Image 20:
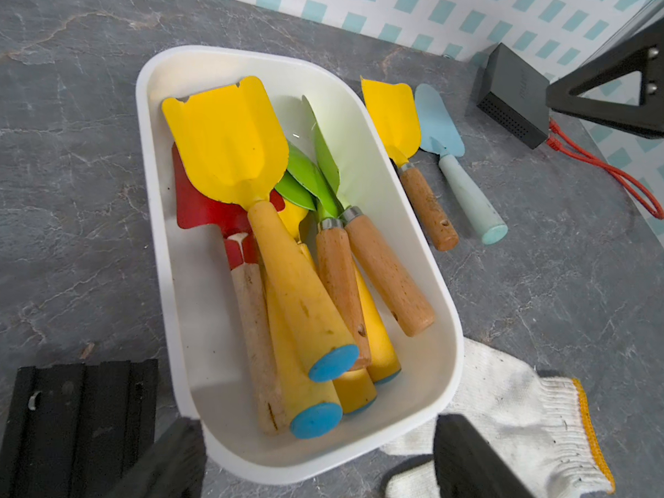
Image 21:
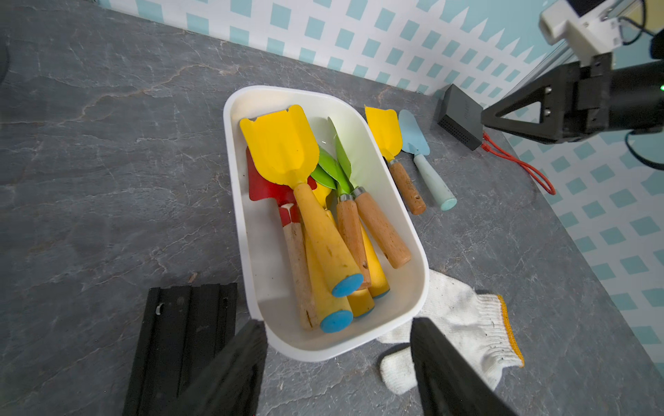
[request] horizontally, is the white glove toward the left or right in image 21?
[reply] Right.
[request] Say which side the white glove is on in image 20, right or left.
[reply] Right.
